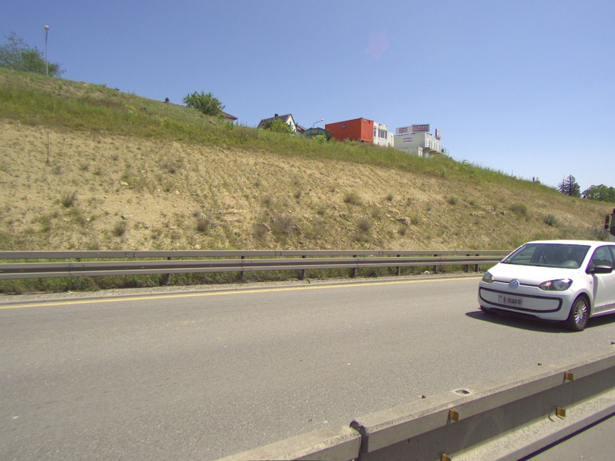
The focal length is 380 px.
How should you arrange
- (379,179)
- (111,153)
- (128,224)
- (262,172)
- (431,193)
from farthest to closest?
(431,193), (379,179), (262,172), (111,153), (128,224)

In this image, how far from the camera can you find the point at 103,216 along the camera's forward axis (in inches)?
517

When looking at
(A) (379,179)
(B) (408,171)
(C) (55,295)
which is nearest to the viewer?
(C) (55,295)

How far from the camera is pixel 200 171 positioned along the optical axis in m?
18.4

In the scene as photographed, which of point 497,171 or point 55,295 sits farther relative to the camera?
point 497,171

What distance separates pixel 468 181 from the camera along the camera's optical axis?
3438 cm

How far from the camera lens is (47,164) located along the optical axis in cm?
1448

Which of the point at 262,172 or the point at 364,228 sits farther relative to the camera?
the point at 262,172

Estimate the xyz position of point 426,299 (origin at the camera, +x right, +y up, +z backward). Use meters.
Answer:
(2.67, -1.50, -8.66)

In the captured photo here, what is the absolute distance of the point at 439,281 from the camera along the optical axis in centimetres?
1176

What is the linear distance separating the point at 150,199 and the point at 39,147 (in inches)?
205

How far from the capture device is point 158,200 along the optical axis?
1516 centimetres

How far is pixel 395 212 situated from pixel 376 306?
51.9ft

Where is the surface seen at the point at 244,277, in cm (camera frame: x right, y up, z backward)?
(-172, -123, -1015)

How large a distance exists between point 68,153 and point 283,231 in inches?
383

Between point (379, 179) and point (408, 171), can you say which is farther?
point (408, 171)

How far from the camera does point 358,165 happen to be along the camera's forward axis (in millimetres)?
27895

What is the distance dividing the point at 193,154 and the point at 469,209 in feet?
65.2

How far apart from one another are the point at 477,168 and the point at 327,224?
24653 mm

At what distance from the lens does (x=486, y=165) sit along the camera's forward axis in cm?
4063

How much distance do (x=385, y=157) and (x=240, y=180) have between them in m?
16.4

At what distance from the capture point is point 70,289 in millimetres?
7889

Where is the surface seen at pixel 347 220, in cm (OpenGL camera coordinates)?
(202, 49, -1961)
